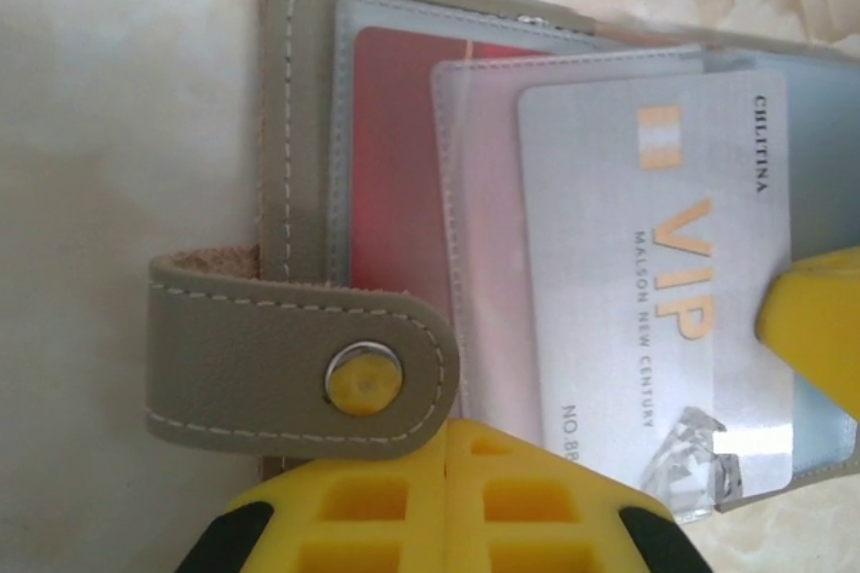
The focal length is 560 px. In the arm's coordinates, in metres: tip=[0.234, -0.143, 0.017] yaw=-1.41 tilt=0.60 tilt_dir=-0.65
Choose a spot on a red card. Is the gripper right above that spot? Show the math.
Red card: pixel (401, 152)
Going straight down, the gripper lands at: (429, 432)
Error right in the picture ≈ -0.008 m
Error up in the picture ≈ 0.049 m
Picture right, in the arm's axes = (cos(yaw), sin(yaw)) = (cos(-1.41), sin(-1.41)) = (0.160, -0.987)
Picture up, in the arm's axes = (-sin(yaw), cos(yaw)) = (0.987, 0.160)
Move = error right × picture right + error up × picture up = -0.008 × (0.160, -0.987) + 0.049 × (0.987, 0.160) = (0.047, 0.016) m
Goal = tip + move = (0.234, -0.143) + (0.047, 0.016) = (0.281, -0.127) m
Length of the move = √(0.047² + 0.016²) = 0.050 m
Lined up (within 0.02 m)? 0.050 ≥ 0.02, so no
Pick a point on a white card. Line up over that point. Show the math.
White card: pixel (650, 253)
Going straight down, the gripper lands at: (429, 432)
Error right in the picture ≈ 0.038 m
Error up in the picture ≈ 0.031 m
Picture right, in the arm's axes = (cos(yaw), sin(yaw)) = (cos(-1.41), sin(-1.41)) = (0.160, -0.987)
Picture up, in the arm's axes = (-sin(yaw), cos(yaw)) = (0.987, 0.160)
Move = error right × picture right + error up × picture up = 0.038 × (0.160, -0.987) + 0.031 × (0.987, 0.160) = (0.037, -0.033) m
Goal = tip + move = (0.234, -0.143) + (0.037, -0.033) = (0.271, -0.176) m
Length of the move = √(0.037² + (-0.033)²) = 0.050 m
Lined up already (within 0.02 m)? 0.050 ≥ 0.02, so no
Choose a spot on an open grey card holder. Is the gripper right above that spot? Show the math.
Open grey card holder: pixel (302, 110)
Going straight down, the gripper lands at: (429, 432)
Error right in the picture ≈ -0.023 m
Error up in the picture ≈ 0.054 m
Picture right, in the arm's axes = (cos(yaw), sin(yaw)) = (cos(-1.41), sin(-1.41)) = (0.160, -0.987)
Picture up, in the arm's axes = (-sin(yaw), cos(yaw)) = (0.987, 0.160)
Move = error right × picture right + error up × picture up = -0.023 × (0.160, -0.987) + 0.054 × (0.987, 0.160) = (0.050, 0.031) m
Goal = tip + move = (0.234, -0.143) + (0.050, 0.031) = (0.284, -0.112) m
Length of the move = √(0.050² + 0.031²) = 0.059 m
Lined up (within 0.02 m)? 0.059 ≥ 0.02, so no
